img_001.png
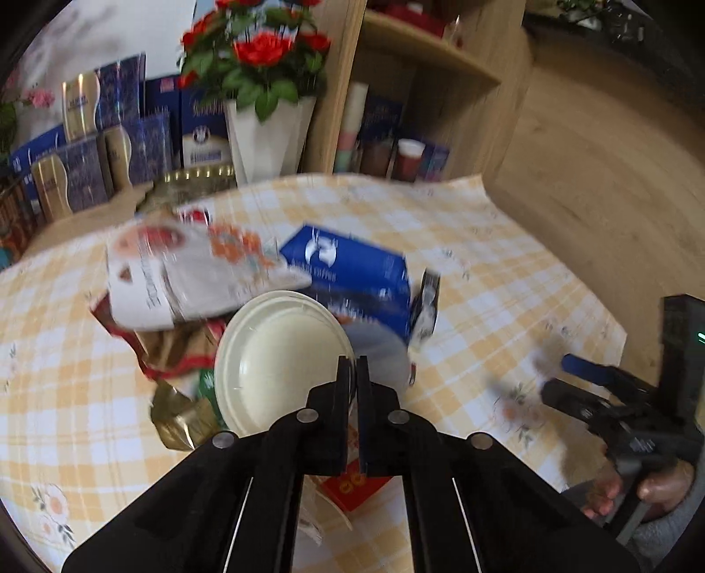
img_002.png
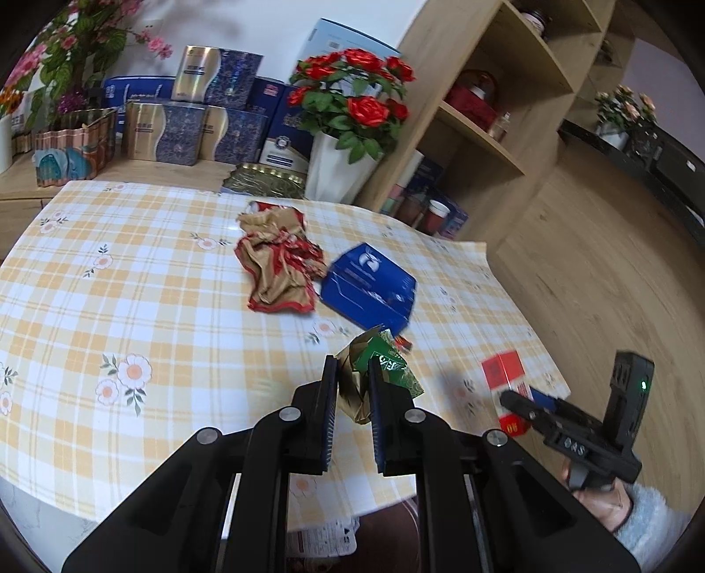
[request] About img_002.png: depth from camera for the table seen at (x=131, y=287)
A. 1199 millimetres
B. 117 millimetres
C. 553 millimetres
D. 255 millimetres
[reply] D. 255 millimetres
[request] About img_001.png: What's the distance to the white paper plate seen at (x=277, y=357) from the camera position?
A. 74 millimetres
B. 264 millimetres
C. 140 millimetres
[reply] C. 140 millimetres
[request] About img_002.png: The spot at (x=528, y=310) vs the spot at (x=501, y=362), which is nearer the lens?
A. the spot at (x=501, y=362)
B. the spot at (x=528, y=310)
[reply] A. the spot at (x=501, y=362)
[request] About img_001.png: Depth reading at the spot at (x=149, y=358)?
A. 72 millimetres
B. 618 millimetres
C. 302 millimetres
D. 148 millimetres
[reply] D. 148 millimetres
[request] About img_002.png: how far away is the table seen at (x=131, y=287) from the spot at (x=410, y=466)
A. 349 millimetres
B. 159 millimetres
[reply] A. 349 millimetres
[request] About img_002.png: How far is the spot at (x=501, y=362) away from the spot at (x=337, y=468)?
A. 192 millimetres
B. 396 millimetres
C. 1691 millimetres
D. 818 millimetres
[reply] A. 192 millimetres
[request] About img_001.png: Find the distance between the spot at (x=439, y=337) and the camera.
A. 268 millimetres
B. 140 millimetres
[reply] A. 268 millimetres
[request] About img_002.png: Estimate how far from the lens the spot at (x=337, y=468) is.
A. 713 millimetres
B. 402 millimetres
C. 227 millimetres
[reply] C. 227 millimetres
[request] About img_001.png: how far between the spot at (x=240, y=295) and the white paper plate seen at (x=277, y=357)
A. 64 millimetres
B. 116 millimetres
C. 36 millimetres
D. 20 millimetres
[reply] A. 64 millimetres
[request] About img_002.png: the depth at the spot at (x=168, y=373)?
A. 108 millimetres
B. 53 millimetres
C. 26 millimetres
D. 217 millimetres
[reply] D. 217 millimetres
